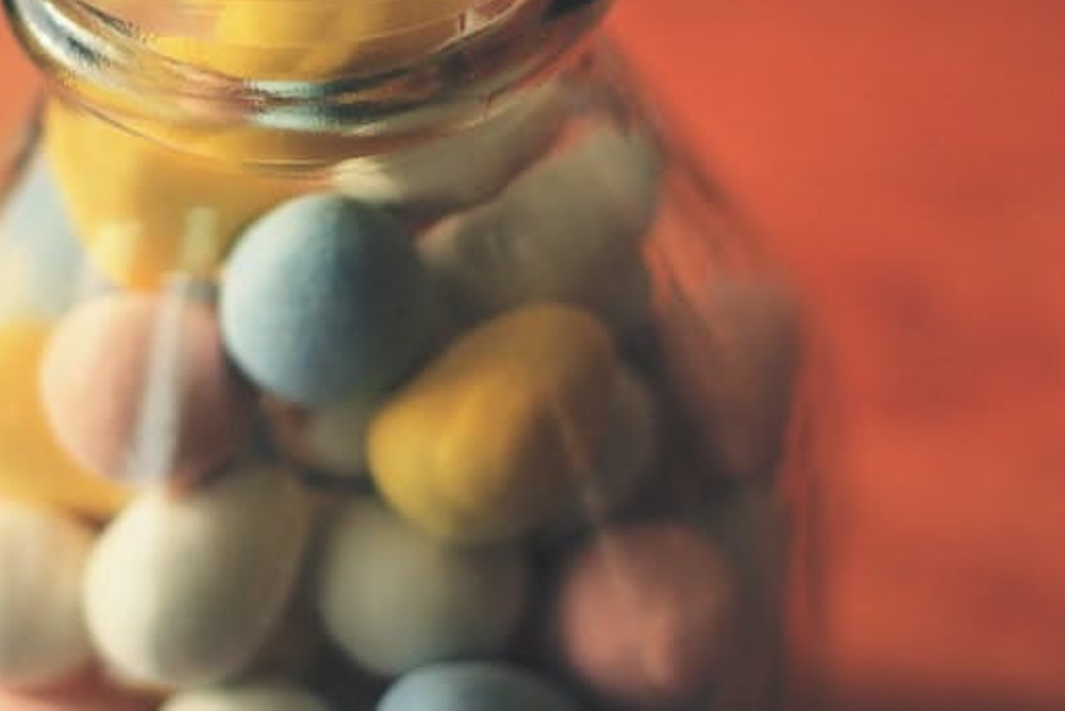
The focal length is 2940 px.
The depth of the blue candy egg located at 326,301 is 19 cm.
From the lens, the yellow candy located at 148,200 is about 20 cm away.
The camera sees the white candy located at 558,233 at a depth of 21 cm.
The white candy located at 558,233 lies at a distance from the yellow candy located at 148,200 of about 3 cm.
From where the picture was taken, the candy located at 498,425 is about 20 cm away.
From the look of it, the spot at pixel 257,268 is 20 cm from the camera.
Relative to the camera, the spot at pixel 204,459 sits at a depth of 20 cm.
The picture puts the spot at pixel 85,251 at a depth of 21 cm.
